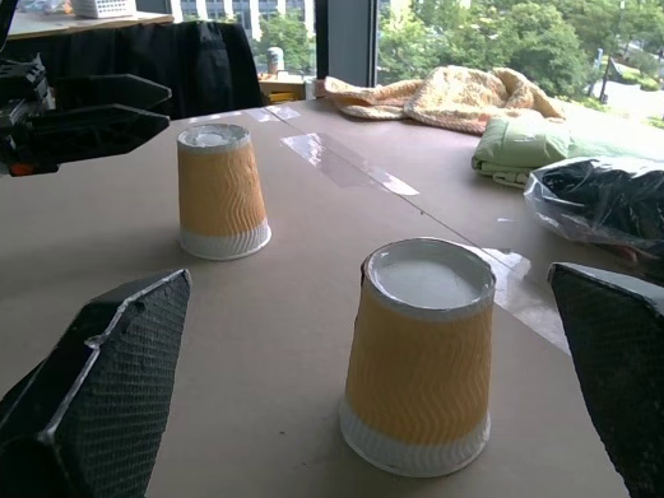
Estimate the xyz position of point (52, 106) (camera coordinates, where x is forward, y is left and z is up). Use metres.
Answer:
(0.310, 0.177, 0.090)

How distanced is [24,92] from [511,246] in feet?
1.124

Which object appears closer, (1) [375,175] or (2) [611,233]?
(2) [611,233]

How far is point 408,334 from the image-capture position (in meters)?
0.202

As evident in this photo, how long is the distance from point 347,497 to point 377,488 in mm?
13

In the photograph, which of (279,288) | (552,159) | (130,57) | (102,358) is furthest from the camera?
(130,57)

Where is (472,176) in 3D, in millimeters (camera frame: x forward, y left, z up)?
(504, -140, 73)

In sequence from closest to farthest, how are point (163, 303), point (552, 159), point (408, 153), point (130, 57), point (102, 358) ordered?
point (102, 358) → point (163, 303) → point (552, 159) → point (408, 153) → point (130, 57)

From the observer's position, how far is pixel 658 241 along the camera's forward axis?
0.325 m

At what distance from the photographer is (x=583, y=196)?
0.358 meters

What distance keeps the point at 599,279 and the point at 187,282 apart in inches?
2.95

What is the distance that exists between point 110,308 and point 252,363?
0.685 feet

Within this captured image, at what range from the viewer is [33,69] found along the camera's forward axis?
28.9 cm

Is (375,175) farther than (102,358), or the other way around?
(375,175)

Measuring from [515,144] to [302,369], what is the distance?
12.98 inches

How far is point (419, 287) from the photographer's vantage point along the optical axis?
0.202 metres

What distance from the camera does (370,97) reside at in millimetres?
701

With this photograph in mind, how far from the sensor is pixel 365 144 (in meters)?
0.591

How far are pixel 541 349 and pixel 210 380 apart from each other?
180 mm

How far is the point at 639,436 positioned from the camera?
0.247 feet

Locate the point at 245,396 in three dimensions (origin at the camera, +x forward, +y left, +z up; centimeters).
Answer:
(25.6, 4.4, -7.4)

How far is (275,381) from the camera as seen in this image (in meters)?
0.265

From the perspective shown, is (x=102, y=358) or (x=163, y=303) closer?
(x=102, y=358)
